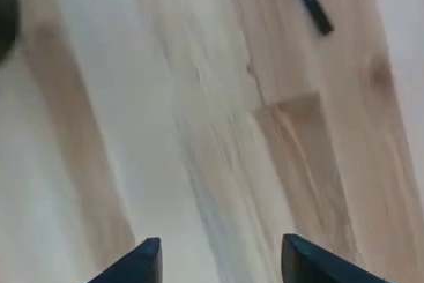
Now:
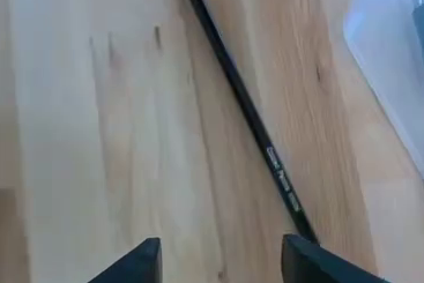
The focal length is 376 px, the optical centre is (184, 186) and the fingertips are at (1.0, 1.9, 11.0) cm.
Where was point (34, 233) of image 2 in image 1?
[82, 59]
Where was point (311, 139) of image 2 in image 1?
out of view
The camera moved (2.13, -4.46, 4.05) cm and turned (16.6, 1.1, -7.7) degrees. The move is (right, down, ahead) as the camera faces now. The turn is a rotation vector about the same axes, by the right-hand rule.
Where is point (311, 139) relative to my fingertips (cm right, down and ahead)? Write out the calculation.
In image 1: out of view, so can't triangulate
Depth ≈ 21.1 cm
Right of the camera = (x − centre x) × depth / focal length = (311 − 184) × 21.1 / 376 = 7.1 cm
Down from the camera = (y − centre y) × depth / focal length = (139 − 186) × 21.1 / 376 = -2.6 cm
From the fingertips = (right, down, depth) − fingertips = (7.1, -2.6, 21.1) − (1.0, 1.9, 11.0) = (6.1, -4.5, 10.1) cm
Would closing now pinch that exact spot? no
